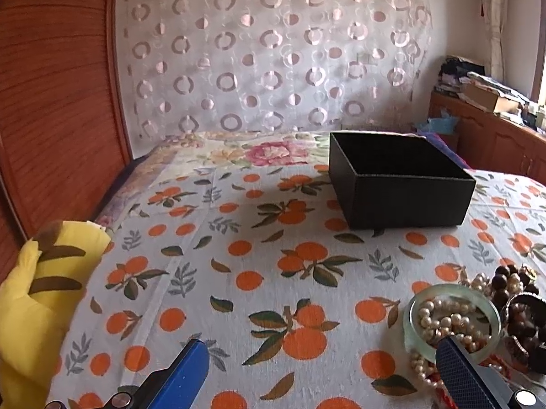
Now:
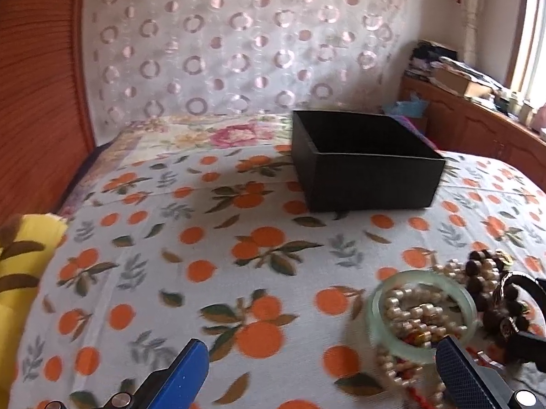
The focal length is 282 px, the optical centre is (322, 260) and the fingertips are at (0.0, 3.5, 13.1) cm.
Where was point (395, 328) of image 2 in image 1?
[427, 335]
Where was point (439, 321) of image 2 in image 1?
[467, 330]
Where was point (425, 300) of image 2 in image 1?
[455, 311]
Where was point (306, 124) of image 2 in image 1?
[343, 146]
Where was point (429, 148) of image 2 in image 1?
[460, 168]
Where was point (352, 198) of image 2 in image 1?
[388, 217]
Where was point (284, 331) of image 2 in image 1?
[327, 336]
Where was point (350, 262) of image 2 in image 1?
[386, 276]
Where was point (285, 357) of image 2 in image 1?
[327, 359]
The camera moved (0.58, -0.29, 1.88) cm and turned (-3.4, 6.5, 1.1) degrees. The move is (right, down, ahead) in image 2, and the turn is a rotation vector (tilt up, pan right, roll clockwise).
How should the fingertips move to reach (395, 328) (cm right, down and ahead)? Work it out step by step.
Match in image 1: (427, 335)
Lens distortion: too large to triangulate
Estimated depth ≈ 16.1 cm
Right of the camera ≈ 4.3 cm
Down from the camera ≈ 4.0 cm
From the fingertips = (right, down, depth) - fingertips = (4.3, 4.0, 16.1) - (0.0, 3.5, 13.1) = (4.3, 0.5, 3.0) cm
Between the fingers? no
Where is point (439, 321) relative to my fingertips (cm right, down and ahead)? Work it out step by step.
Match in image 1: (467, 330)
Lens distortion: too large to triangulate
Estimated depth ≈ 16.7 cm
Right of the camera ≈ 7.5 cm
Down from the camera ≈ 3.9 cm
From the fingertips = (right, down, depth) - fingertips = (7.5, 3.9, 16.7) - (0.0, 3.5, 13.1) = (7.5, 0.4, 3.6) cm
Between the fingers? no
